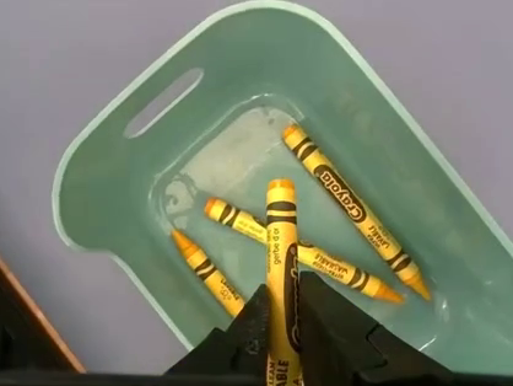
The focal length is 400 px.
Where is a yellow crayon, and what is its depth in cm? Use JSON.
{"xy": [297, 140], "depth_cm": 16.8}
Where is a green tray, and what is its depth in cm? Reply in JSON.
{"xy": [265, 69], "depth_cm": 15.7}
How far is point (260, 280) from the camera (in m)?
0.183
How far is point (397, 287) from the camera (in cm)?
17.5
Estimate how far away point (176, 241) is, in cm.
18.1
